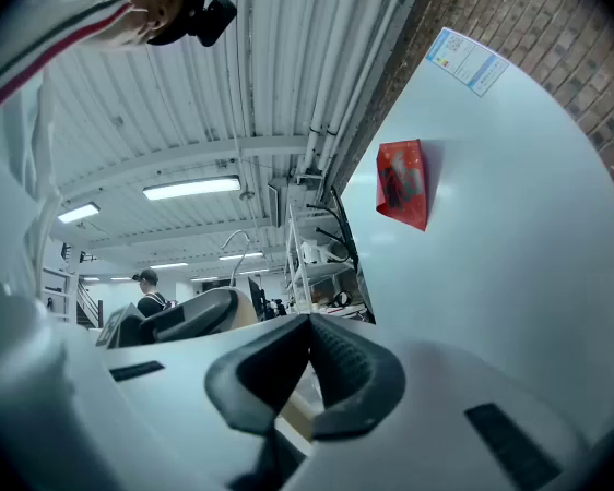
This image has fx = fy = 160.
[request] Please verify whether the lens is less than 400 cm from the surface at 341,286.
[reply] yes
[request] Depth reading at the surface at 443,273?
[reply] around 22 cm
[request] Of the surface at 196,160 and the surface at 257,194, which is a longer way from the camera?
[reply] the surface at 257,194
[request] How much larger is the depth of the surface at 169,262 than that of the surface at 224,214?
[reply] around 99 cm
